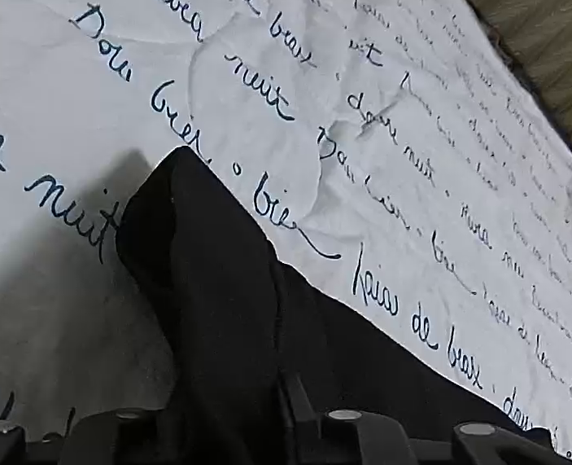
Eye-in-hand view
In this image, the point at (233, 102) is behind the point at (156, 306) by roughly 8.9 cm.
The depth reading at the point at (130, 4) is 23.2 cm.
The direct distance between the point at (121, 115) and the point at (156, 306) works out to 7.3 cm.
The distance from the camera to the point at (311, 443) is 10.3 cm.
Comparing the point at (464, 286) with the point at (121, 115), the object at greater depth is the point at (464, 286).
